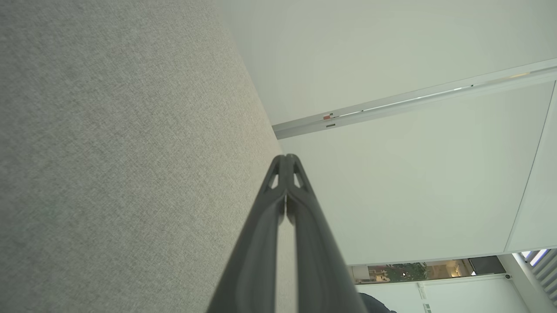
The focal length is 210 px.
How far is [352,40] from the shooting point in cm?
61.4

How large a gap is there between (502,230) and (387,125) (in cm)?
76.4

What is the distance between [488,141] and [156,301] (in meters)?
0.99

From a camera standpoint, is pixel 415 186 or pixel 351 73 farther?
pixel 415 186

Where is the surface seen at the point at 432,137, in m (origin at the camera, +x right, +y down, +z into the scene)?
(0.536, -0.042, 0.725)

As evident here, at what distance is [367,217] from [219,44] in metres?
0.92

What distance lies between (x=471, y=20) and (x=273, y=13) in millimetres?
541

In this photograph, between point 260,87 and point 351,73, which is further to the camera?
point 260,87

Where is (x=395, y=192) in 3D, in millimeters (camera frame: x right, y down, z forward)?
(475, 173, 853)

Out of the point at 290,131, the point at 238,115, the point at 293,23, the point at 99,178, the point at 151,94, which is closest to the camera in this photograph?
the point at 99,178

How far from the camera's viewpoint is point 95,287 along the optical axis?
0.430ft

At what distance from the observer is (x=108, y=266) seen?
13.9 centimetres

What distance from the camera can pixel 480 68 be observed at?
59.6cm

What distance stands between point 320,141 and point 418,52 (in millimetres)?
404

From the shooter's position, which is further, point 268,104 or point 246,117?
point 268,104

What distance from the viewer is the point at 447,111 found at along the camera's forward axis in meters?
0.68

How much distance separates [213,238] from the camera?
0.760 ft

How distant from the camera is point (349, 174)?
85.3cm

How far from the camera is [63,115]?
12.6cm

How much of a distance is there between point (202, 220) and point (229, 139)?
4.57 inches

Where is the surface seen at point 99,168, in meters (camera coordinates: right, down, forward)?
(-0.122, 0.013, 0.142)

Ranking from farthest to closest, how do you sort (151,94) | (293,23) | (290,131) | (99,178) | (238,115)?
(290,131), (293,23), (238,115), (151,94), (99,178)

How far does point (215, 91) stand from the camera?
28.6cm
